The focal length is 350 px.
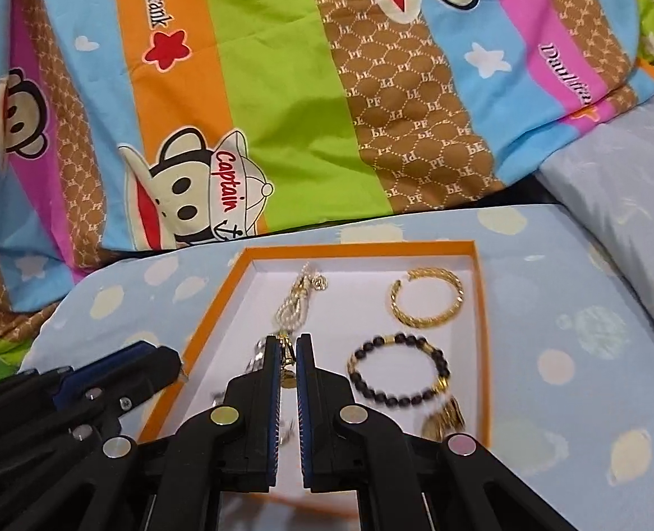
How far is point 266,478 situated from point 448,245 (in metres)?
0.239

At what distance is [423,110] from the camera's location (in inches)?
15.02

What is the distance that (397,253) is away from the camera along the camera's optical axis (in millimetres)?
285

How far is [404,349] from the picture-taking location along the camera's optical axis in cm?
23.5

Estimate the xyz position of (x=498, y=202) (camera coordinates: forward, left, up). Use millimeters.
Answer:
(366, -202, 72)

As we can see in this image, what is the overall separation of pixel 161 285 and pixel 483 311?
31.8 centimetres

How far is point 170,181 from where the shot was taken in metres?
0.406

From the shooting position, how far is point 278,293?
0.305 metres

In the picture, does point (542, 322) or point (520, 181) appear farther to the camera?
point (520, 181)

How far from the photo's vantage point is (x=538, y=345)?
207 millimetres

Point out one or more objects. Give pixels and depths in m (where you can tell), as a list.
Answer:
- striped monkey-print quilt (288, 53): 0.380 m
- orange tray (203, 339): 0.255 m
- dark bead bracelet (400, 370)
- gold earring (288, 370)
- gold bangle (428, 299)
- pearl chain (296, 305)

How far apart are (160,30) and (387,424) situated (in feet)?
1.728

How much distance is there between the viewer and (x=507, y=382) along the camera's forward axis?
19.6 centimetres

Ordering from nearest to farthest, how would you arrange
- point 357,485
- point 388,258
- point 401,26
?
point 357,485, point 388,258, point 401,26

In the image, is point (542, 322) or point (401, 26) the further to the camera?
point (401, 26)

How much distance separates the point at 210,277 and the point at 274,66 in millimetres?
274

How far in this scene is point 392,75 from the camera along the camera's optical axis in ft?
1.219

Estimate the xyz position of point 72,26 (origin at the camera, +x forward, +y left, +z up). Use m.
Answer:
(0.320, 0.368, 0.365)
